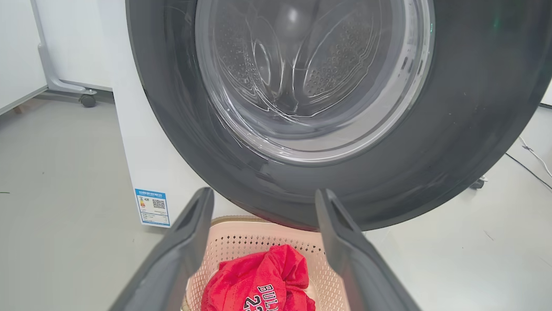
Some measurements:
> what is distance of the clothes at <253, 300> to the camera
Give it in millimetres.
Around 370 millimetres.
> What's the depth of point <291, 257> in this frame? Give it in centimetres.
Around 44 centimetres.
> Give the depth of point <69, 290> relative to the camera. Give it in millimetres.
Around 422 millimetres.
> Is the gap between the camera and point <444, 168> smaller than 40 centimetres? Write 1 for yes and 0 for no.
1
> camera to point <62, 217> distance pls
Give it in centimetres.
Around 54 centimetres.
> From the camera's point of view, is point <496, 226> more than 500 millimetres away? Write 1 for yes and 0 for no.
1
